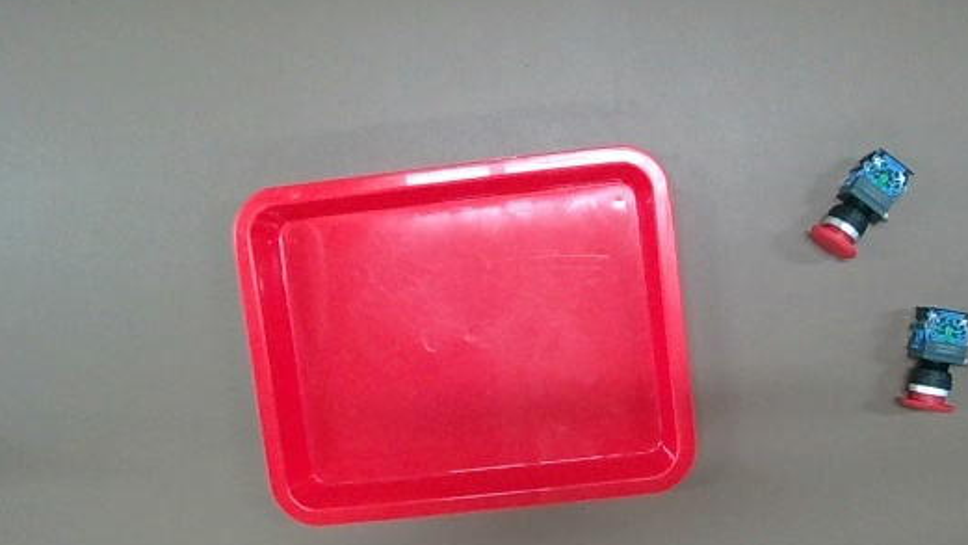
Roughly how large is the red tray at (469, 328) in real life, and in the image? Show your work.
True span: about 33.1 cm
Edges: (252, 362), (683, 314)
Span in pixels = sqrt((683 - 252)^2 + (362 - 314)^2) = 434 px
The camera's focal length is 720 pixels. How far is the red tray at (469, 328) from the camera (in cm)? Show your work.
Distance from the camera = focal length * true span / span in pixels = 720 * 33.1 / 434 = 54.9 cm
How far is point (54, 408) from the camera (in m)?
0.590
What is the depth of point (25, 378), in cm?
58.8
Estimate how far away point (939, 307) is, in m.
0.563
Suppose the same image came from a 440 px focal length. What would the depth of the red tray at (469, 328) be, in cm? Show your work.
Distance from the camera = focal length * true span / span in pixels = 440 * 33.1 / 434 = 33.6 cm
